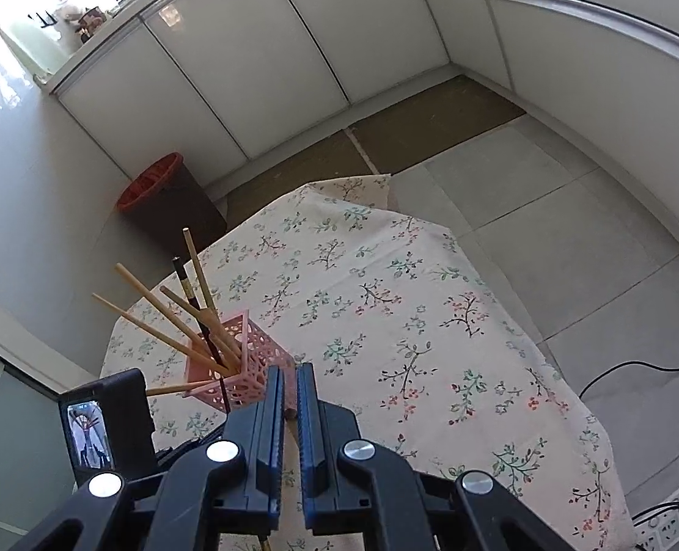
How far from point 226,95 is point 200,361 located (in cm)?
101.3

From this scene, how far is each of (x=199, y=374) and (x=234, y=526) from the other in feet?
1.016

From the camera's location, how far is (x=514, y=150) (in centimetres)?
86.9

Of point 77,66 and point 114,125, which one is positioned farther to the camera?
point 114,125

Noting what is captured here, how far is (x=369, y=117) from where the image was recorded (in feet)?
4.137

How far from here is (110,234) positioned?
978mm

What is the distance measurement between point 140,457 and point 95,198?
1067 mm

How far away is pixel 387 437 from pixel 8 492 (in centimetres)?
53.2

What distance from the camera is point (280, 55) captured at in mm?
1029

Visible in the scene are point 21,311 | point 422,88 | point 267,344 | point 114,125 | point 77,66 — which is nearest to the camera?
point 267,344

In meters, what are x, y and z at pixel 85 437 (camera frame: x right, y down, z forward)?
(-0.153, 0.100, 0.176)

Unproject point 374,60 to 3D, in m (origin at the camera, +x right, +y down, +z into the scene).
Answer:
(0.135, -0.712, 1.103)

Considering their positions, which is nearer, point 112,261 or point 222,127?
point 112,261

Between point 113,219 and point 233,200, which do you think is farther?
point 233,200

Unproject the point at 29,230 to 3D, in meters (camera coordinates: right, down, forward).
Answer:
(-0.731, -0.116, 0.669)

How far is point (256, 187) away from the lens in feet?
4.224

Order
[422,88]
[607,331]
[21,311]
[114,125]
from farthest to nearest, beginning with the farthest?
1. [422,88]
2. [114,125]
3. [21,311]
4. [607,331]

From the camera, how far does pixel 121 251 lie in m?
1.005

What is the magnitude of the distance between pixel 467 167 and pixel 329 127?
1.839 feet

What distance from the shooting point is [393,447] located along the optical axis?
1.034 ft

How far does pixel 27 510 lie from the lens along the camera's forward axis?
0.318 m

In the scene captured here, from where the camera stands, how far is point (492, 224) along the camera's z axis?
760 millimetres

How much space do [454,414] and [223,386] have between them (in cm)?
21.1
